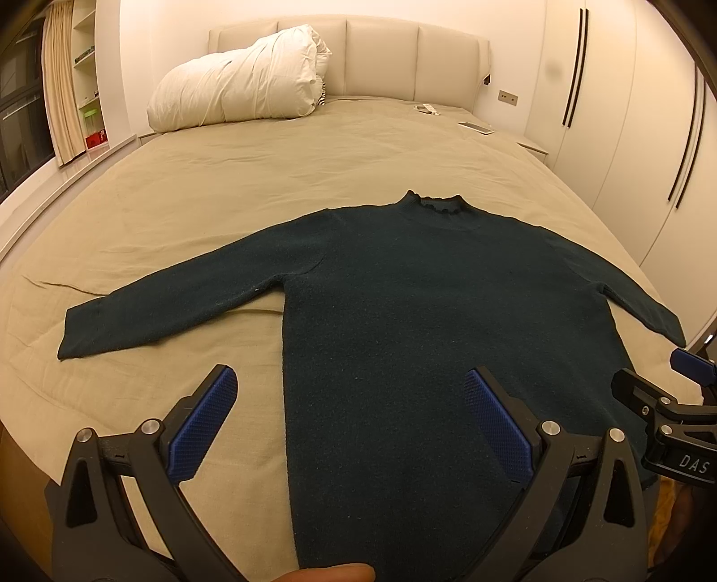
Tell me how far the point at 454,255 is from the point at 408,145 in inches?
21.54

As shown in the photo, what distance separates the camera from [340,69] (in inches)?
51.43

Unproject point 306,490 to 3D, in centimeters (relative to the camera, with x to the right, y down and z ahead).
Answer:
(-3.4, 15.8, 17.2)

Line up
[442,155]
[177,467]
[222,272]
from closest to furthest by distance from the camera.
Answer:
1. [177,467]
2. [222,272]
3. [442,155]

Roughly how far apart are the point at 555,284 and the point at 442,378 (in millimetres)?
257

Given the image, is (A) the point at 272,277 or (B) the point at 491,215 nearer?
(A) the point at 272,277

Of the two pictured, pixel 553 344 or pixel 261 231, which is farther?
pixel 261 231

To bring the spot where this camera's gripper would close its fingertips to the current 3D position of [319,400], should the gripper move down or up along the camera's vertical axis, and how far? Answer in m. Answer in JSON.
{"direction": "down", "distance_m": 0.064}

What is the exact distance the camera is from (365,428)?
209 mm

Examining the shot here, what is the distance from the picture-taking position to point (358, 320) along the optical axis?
0.287 m

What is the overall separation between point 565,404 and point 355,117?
119.1 cm

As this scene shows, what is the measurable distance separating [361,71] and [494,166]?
122.0cm

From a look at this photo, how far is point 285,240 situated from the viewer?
38.0 cm

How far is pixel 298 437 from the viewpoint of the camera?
205 millimetres

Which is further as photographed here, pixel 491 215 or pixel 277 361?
pixel 491 215

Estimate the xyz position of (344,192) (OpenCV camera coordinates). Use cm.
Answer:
(-1.1, -18.3, 50.9)

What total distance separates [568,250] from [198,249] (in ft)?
2.105

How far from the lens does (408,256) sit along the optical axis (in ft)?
1.181

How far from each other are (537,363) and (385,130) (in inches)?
35.53

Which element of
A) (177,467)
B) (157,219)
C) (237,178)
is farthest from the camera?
(237,178)

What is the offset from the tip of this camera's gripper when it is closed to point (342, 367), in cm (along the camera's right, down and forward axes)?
(-0.7, 3.9, 12.0)

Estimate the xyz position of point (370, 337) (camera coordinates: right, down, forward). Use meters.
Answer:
(0.020, 0.050, 0.273)

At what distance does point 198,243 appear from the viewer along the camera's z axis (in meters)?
0.393

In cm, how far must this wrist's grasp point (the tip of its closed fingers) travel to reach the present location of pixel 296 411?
12.5

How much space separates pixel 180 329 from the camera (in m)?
0.278

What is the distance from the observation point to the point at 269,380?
24.8cm

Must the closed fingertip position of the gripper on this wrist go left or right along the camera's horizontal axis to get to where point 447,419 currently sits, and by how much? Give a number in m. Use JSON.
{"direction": "right", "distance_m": 0.085}
